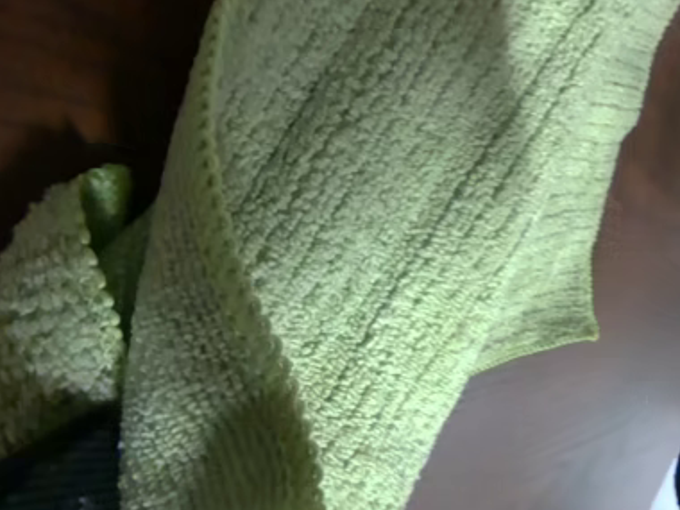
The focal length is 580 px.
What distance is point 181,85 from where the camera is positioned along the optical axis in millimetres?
104

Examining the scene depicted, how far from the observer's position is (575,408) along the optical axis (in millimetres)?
357

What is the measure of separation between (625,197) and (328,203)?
8.27 inches

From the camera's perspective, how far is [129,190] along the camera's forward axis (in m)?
0.103

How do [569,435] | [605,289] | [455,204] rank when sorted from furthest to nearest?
[569,435] → [605,289] → [455,204]

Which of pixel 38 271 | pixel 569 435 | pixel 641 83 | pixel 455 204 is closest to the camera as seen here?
pixel 38 271

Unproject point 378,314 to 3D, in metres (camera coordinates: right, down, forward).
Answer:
(0.009, 0.013, 0.130)

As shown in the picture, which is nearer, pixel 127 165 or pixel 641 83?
pixel 127 165

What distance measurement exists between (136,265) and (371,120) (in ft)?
0.171

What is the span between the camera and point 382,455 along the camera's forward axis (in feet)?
0.469

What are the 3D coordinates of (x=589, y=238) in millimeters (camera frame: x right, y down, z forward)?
(106, -7, 238)

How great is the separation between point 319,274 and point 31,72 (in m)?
0.060

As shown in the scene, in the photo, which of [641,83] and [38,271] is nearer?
[38,271]

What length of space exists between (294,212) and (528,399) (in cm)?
22.0

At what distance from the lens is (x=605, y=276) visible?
29.6 cm

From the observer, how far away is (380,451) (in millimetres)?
142

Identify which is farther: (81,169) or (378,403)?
(378,403)

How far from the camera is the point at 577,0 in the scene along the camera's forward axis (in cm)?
13.8

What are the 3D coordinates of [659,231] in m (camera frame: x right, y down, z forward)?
(0.191, -0.014, 0.329)

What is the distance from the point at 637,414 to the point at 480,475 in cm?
28.9

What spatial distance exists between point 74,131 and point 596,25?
125mm

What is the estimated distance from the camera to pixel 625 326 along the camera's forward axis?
361 mm

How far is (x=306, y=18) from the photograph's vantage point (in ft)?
0.349
